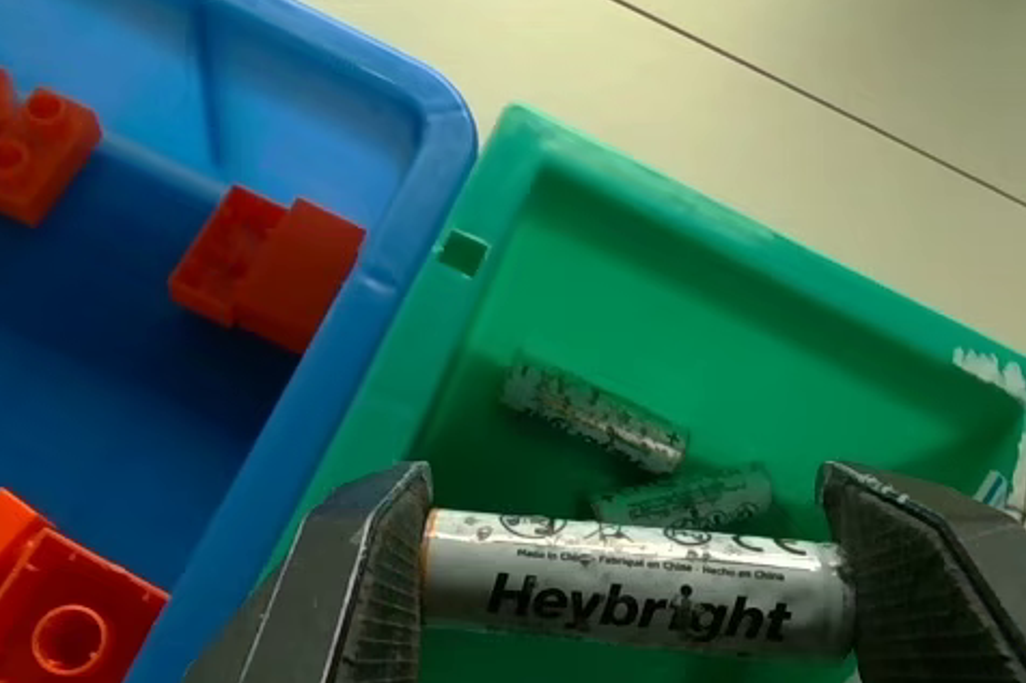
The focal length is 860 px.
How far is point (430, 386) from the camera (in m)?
0.137
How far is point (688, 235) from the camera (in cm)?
15.2
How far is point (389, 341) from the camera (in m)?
0.139
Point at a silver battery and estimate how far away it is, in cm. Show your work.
Location: (634, 584)
Edges: (425, 567), (855, 605)
Apparent size = √((855 − 425)² + (605 − 567)²) = 432 px
True size ≈ 4.7 cm
Distance = focal length × true size / apparent size = 860 × 4.7 / 432 = 9.4 cm
